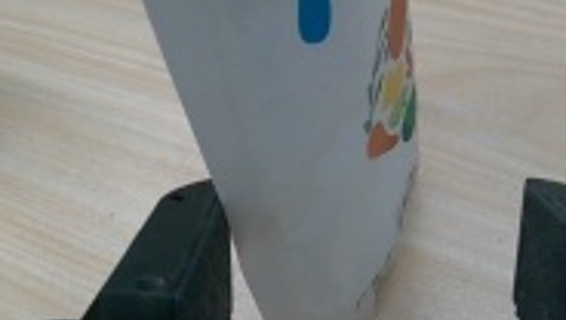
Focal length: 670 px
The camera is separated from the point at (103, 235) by 19.8 cm.
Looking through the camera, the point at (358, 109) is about 11.4 cm away.
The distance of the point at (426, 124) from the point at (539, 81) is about 4.1 cm.
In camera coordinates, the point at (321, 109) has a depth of 9.8 cm.
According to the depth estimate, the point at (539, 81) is 21.4 cm from the camera.
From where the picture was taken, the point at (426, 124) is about 20.8 cm away.
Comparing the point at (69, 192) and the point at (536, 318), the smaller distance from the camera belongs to the point at (536, 318).
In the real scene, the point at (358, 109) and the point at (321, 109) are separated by 1.8 cm, point to point.
